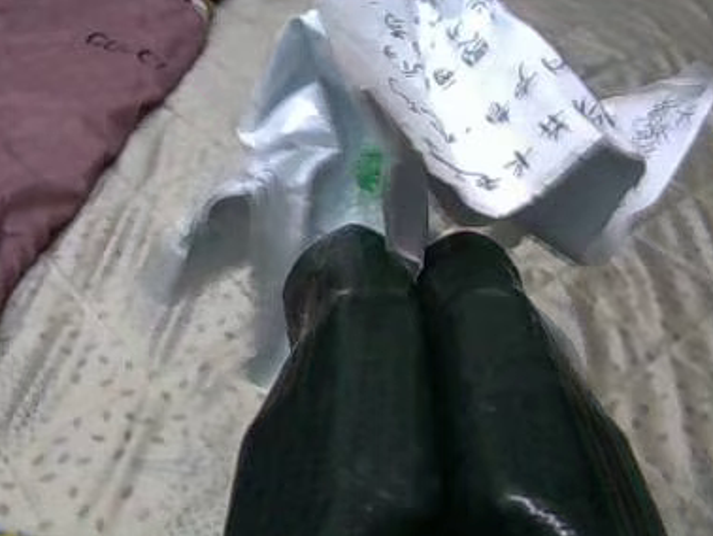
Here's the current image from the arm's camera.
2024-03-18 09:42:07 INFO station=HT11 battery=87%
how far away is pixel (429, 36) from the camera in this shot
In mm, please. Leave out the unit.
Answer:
122
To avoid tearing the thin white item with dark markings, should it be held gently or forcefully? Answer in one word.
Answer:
Gently
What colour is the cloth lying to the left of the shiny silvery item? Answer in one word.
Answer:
Maroon
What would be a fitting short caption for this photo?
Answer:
Black gripper reaching crumpled sheets
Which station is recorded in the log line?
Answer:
The station recorded is HT11.
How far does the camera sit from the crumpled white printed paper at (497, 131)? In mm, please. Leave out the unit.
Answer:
110
